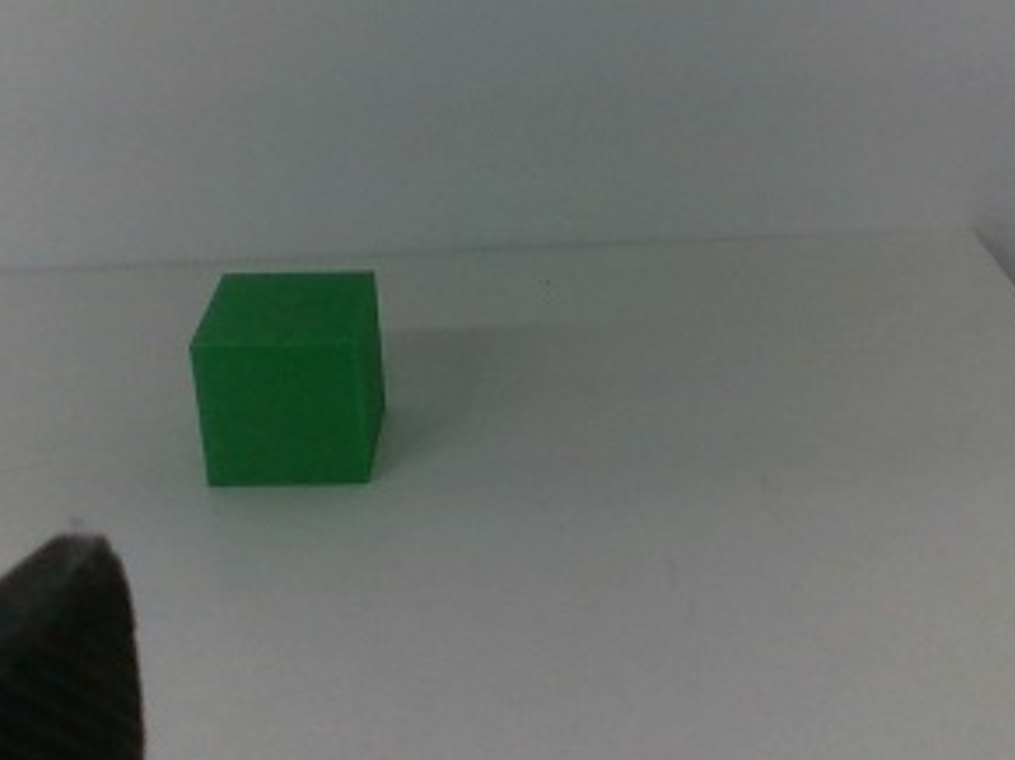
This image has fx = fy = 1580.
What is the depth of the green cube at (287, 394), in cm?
50.2
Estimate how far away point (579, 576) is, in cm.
45.2
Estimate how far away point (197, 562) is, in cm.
45.9
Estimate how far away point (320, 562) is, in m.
0.460
